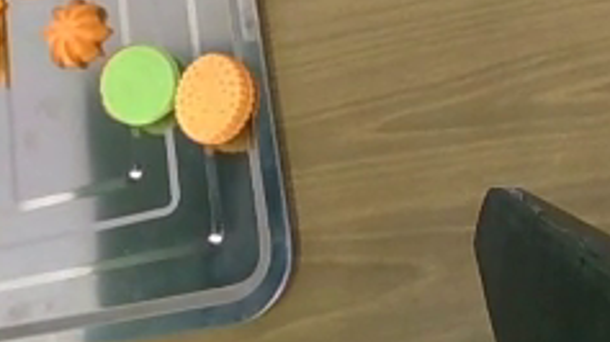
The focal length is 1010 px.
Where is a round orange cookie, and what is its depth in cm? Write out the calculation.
Position in the image: (214, 91)
Opposite edges: (216, 55), (216, 145)
Apparent size = 145 - 55 = 90 px
Real size ≈ 4.7 cm
Distance from the camera = focal length · real size / apparent size = 1010 · 4.7 / 90 = 52.7 cm
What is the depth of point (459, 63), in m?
0.49
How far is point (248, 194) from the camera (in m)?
0.53
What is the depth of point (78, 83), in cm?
59.3
